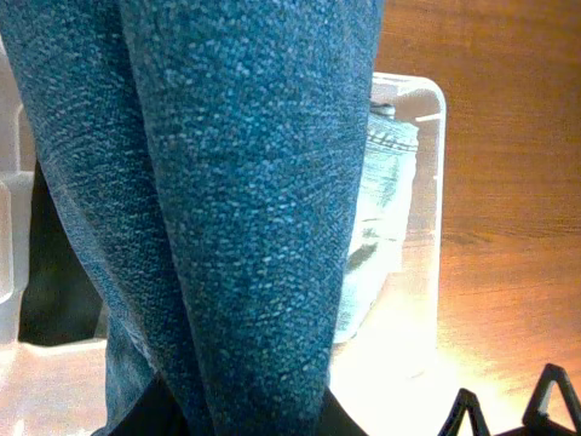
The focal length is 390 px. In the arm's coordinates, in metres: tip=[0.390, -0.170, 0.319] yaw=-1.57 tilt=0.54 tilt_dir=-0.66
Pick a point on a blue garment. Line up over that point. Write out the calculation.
Blue garment: at (210, 128)
Where the gripper would land: (130, 240)
Error right in the image ≈ -0.016 m, after correcting for the viewing angle (in raw pixels, the point is right of the landing spot)
Error up in the image ≈ 0.048 m
Image right, in the arm's axes = (cos(yaw), sin(yaw)) = (cos(-1.57), sin(-1.57)) = (0.001, -1.000)
Image up, in the arm's axes = (-sin(yaw), cos(yaw)) = (1.000, 0.001)
Move = error right × image right + error up × image up = -0.016 × (0.001, -1.000) + 0.048 × (1.000, 0.001) = (0.048, 0.016) m
New position = tip + move = (0.390, -0.170) + (0.048, 0.016) = (0.438, -0.154) m
Length of the move = √(0.048² + 0.016²) = 0.051 m
Lined up before the move (within 0.02 m)? 0.051 ≥ 0.02, so no
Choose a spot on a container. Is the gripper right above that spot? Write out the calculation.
Container: at (53, 393)
Where the gripper would land: (130, 240)
Error right in the image ≈ -0.072 m
Error up in the image ≈ -0.141 m
Image right, in the arm's axes = (cos(yaw), sin(yaw)) = (cos(-1.57), sin(-1.57)) = (0.001, -1.000)
Image up, in the arm's axes = (-sin(yaw), cos(yaw)) = (1.000, 0.001)
Move = error right × image right + error up × image up = -0.072 × (0.001, -1.000) + (-0.141) × (1.000, 0.001) = (-0.141, 0.072) m
New position = tip + move = (0.390, -0.170) + (-0.141, 0.072) = (0.249, -0.098) m
Length of the move = √((-0.141)² + 0.072²) = 0.158 m
Lined up (within 0.02 m)? 0.158 ≥ 0.02, so no
